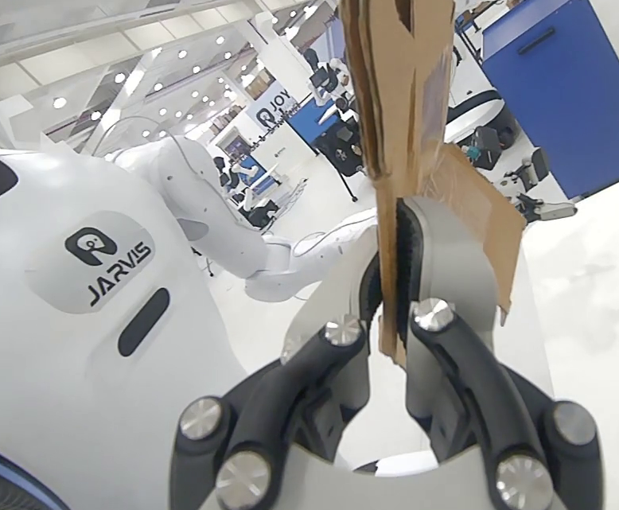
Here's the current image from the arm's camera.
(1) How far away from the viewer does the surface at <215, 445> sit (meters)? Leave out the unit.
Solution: 0.075
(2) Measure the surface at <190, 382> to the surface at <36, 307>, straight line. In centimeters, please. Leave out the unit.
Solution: 16.1
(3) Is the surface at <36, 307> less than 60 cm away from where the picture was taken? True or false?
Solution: true
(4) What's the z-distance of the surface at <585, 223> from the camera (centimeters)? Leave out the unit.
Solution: 62.4
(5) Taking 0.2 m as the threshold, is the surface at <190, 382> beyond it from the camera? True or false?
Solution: true
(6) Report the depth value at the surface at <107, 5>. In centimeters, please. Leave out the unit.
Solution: 522.1
